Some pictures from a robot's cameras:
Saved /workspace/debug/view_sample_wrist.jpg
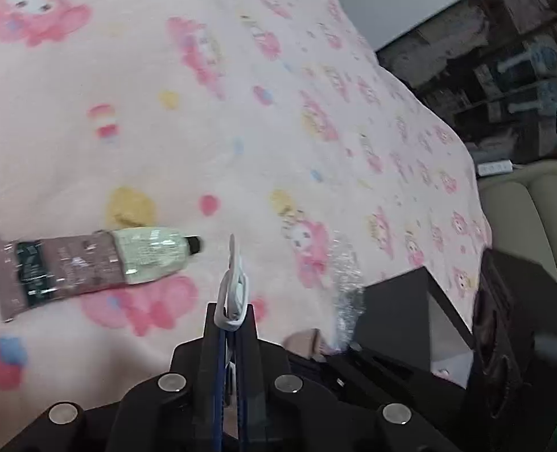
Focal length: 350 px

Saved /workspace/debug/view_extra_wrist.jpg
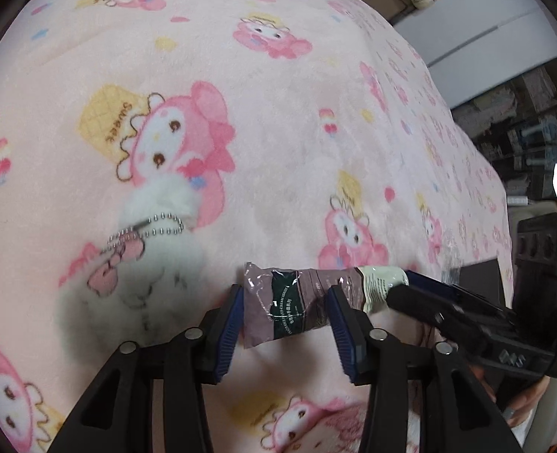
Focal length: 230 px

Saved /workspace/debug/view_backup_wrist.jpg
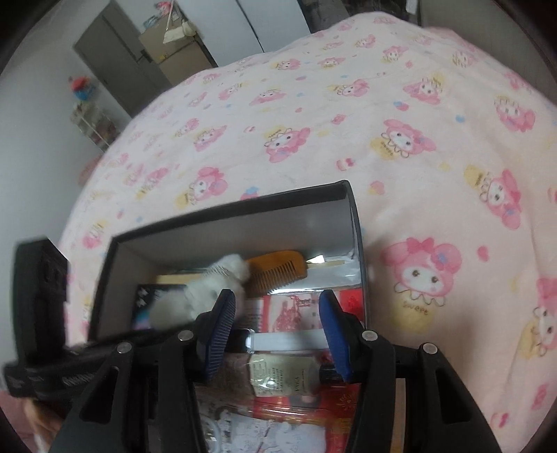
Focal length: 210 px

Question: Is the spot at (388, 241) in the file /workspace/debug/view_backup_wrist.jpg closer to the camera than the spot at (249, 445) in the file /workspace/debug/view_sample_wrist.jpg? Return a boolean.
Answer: False

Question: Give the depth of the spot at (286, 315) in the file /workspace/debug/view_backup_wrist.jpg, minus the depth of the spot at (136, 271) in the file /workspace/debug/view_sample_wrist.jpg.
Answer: -2.6 centimeters

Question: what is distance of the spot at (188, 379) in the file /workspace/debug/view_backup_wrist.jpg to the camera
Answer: Around 5.9 centimeters

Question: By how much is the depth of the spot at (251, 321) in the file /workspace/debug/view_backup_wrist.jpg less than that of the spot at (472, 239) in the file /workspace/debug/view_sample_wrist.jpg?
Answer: 77.2 centimeters

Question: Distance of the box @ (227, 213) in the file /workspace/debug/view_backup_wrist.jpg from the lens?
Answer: Around 17.7 centimeters

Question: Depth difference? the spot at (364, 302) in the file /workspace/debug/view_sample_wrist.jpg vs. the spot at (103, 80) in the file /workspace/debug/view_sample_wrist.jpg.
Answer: Around 18.8 centimeters

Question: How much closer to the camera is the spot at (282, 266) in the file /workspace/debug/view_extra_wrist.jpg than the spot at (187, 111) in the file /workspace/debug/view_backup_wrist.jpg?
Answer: 44.7 centimeters

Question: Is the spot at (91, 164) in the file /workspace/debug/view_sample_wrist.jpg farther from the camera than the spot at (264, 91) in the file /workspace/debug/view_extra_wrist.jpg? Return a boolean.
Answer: True

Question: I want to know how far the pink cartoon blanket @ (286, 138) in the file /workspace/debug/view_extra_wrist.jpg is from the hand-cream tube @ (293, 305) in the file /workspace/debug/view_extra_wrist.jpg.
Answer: Around 11.4 centimeters

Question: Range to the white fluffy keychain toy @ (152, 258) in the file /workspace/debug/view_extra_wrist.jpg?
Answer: Around 9.6 centimeters

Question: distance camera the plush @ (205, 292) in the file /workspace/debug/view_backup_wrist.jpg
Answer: Around 16.2 centimeters

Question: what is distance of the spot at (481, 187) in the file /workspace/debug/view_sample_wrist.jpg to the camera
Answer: Around 141.9 centimeters

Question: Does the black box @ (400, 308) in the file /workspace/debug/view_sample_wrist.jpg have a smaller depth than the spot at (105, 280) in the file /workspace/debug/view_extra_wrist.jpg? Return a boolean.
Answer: False

